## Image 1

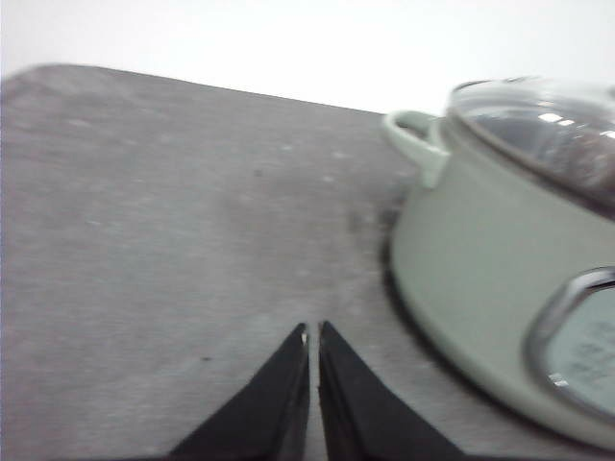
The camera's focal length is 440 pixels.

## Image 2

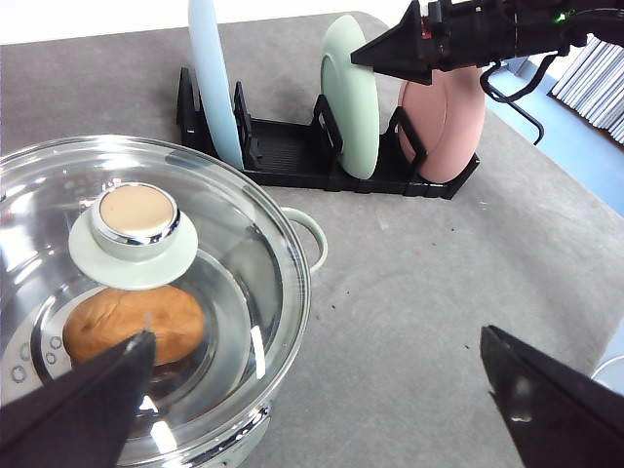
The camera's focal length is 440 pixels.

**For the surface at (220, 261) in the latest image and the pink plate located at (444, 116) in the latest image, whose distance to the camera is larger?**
The pink plate located at (444, 116) in the latest image.

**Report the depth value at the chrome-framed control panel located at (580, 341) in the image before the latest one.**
About 19.8 cm.

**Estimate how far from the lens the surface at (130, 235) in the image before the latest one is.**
About 34.0 cm.

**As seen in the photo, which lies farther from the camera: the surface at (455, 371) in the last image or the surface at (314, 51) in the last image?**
The surface at (314, 51) in the last image.

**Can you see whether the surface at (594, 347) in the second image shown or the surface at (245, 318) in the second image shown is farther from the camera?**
The surface at (594, 347) in the second image shown.

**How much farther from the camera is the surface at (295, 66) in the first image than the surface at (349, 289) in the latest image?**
17.7 cm.

